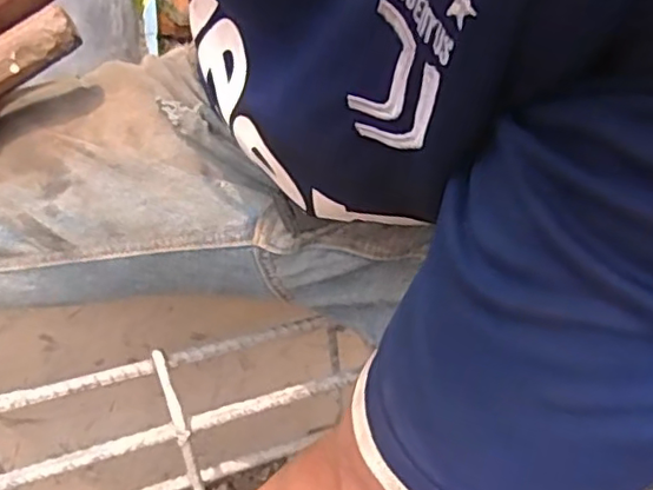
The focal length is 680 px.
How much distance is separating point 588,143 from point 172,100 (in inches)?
13.10

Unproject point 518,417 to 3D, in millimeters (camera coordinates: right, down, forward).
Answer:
(45, 41, 169)

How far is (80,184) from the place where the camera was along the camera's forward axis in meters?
0.415

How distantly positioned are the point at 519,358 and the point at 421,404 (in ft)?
0.120

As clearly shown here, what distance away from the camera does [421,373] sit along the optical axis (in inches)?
7.48

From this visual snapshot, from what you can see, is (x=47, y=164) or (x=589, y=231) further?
(x=47, y=164)

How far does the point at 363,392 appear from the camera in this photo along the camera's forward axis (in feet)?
0.748

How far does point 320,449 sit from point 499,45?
0.168 meters

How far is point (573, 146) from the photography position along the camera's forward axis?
5.80 inches

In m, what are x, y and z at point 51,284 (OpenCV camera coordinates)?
(-0.181, 0.026, 0.427)

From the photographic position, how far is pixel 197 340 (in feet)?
2.011

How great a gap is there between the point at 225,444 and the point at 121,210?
0.988 ft

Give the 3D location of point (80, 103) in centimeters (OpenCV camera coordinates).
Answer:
(-17.1, -9.8, 45.2)

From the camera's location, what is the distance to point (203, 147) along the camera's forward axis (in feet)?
1.400

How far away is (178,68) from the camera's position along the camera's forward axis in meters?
0.472

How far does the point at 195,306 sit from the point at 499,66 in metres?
0.475

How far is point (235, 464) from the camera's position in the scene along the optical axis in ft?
2.032

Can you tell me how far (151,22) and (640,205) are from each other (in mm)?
1276

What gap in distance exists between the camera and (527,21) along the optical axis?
14.4 cm
